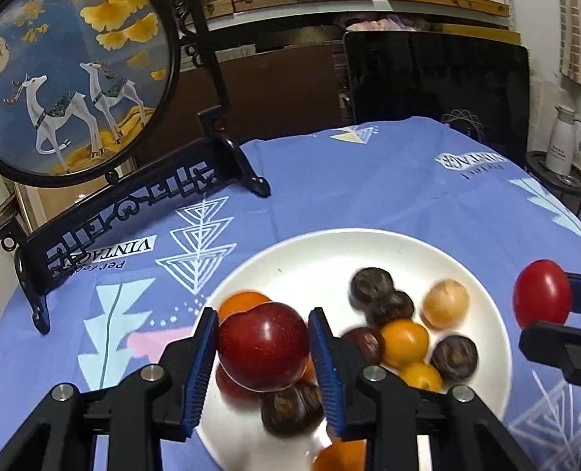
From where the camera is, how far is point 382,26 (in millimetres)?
945

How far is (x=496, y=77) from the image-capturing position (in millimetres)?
979

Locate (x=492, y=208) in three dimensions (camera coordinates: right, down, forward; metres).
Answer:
(0.273, -0.036, 0.340)

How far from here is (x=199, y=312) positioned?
29.0 cm

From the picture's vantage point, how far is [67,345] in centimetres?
26.4

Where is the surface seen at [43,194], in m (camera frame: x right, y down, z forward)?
(-1.076, -0.189, 0.990)

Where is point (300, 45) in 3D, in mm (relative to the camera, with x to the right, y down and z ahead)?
(54, -713, 974)

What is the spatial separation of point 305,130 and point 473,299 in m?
1.022

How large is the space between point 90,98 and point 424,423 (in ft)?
1.394

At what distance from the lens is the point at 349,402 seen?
7.1 centimetres

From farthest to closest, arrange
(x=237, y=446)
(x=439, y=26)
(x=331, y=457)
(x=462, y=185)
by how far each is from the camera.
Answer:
1. (x=439, y=26)
2. (x=462, y=185)
3. (x=237, y=446)
4. (x=331, y=457)

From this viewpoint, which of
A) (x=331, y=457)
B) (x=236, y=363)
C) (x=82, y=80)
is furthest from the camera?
(x=82, y=80)

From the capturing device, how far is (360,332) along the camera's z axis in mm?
206

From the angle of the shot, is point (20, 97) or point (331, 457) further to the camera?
point (20, 97)

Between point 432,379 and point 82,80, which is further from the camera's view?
point 82,80

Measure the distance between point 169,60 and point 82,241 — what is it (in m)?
0.281

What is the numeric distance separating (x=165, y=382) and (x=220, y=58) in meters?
1.173

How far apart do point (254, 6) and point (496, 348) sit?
1156mm

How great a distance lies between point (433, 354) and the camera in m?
0.199

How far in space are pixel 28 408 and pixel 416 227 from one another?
49.8 centimetres

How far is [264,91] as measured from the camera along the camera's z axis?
1.033 meters

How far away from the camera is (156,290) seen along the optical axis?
0.321 metres

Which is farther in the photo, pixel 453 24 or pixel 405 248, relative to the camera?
pixel 453 24
